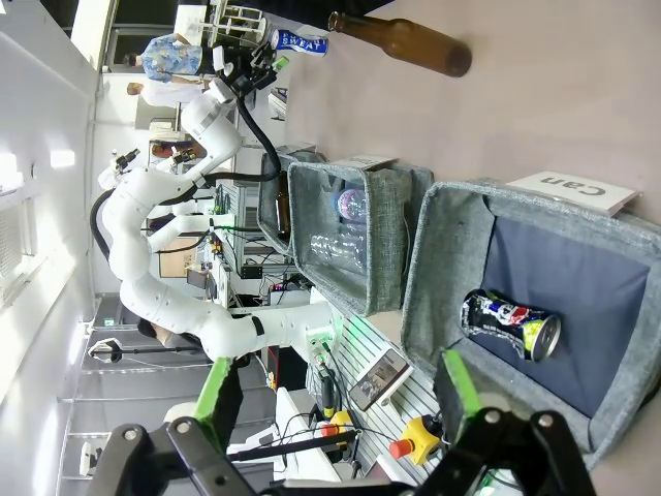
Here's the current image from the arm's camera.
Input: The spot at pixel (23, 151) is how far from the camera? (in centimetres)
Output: 247.1 centimetres
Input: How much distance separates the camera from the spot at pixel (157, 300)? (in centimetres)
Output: 85.2 centimetres
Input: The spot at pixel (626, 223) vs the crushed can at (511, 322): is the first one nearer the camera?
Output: Yes
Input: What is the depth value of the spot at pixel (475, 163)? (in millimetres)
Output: 439 millimetres
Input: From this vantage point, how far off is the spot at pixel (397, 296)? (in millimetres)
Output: 540 millimetres
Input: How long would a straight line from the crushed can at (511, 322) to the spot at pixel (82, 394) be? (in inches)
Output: 182.4 inches
